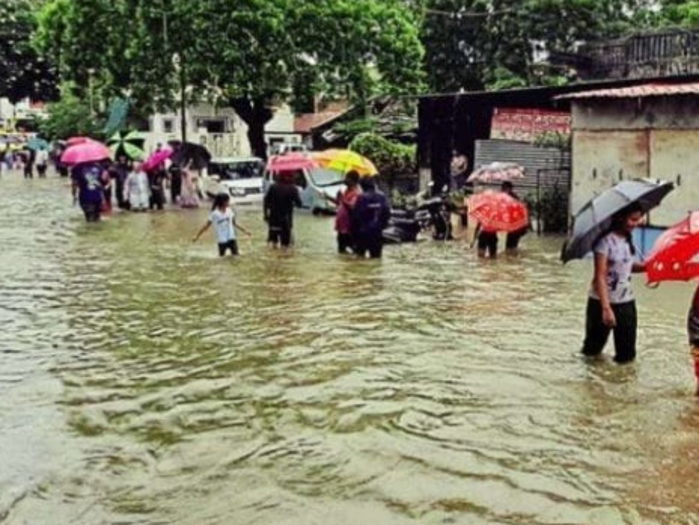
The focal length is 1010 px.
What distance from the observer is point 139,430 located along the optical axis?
6.95 metres

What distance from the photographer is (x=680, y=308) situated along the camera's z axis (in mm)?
12371

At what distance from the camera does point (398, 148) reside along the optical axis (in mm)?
30802

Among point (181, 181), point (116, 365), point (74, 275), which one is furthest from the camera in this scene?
point (181, 181)

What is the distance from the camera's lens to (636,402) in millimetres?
7672

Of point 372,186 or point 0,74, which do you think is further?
point 0,74

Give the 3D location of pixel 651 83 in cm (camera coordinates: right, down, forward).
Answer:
(560, -329, 1902)

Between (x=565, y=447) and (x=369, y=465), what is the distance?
1338 mm

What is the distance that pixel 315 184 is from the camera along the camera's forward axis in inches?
1082

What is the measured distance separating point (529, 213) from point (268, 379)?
15306mm

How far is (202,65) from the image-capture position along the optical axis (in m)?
31.5

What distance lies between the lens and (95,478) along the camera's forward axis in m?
5.94

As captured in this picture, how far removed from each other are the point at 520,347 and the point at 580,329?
47.5 inches

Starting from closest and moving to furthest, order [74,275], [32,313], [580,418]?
[580,418]
[32,313]
[74,275]

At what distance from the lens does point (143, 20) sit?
3134 centimetres

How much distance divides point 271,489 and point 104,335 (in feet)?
17.0

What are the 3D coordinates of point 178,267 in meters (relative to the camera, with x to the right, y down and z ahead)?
(-2.73, 0.09, 16.18)

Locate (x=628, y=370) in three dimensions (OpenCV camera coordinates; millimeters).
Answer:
(2399, 928, 8648)

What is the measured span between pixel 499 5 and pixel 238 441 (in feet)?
109

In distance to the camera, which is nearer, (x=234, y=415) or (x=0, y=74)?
(x=234, y=415)

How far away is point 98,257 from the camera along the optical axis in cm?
1773

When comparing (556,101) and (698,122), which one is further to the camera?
(556,101)

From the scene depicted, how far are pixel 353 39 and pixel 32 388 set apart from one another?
1044 inches
